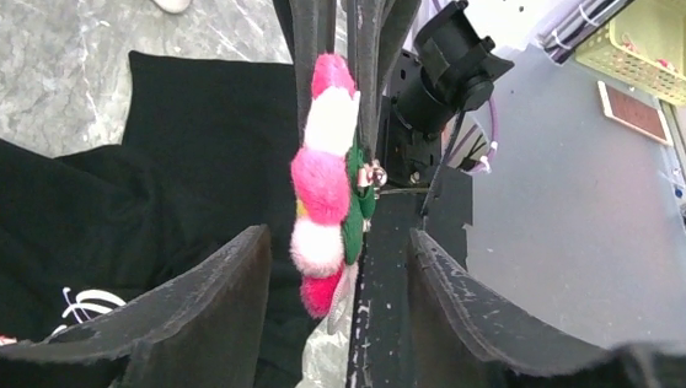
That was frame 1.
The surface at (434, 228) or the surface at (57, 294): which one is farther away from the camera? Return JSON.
{"answer": "surface at (434, 228)"}
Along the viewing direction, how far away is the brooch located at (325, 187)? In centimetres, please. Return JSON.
{"answer_cm": 11.5}
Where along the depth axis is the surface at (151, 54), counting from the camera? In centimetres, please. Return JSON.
{"answer_cm": 49.5}
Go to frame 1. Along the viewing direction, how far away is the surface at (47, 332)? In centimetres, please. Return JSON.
{"answer_cm": 35.7}
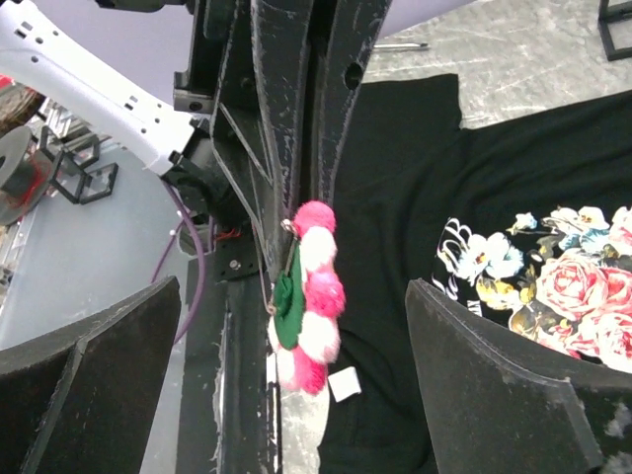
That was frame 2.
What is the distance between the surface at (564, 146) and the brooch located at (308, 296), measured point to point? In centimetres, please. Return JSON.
{"answer_cm": 42.9}
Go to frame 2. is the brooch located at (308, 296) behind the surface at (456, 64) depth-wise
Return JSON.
{"answer": false}
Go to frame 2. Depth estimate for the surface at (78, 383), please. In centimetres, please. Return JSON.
{"answer_cm": 8.2}
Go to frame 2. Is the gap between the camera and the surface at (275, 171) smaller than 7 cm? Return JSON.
{"answer": false}
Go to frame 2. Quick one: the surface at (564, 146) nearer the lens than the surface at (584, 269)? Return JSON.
{"answer": false}
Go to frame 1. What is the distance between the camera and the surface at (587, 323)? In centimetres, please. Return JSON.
{"answer_cm": 57.3}
